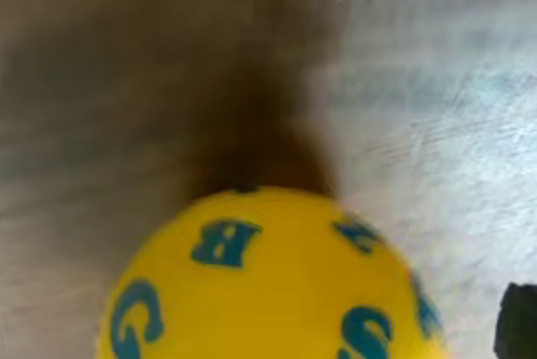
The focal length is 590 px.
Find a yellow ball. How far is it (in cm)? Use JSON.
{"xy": [273, 327], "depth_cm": 8.8}
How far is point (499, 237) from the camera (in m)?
0.148
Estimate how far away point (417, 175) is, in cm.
13.8
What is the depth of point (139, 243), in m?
0.145
